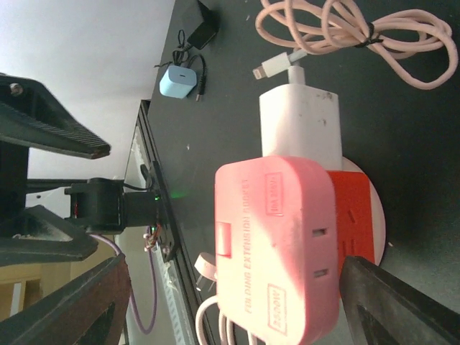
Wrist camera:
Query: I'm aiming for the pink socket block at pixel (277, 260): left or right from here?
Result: Right.
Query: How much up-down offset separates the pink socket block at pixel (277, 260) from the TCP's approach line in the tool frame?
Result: 5mm up.
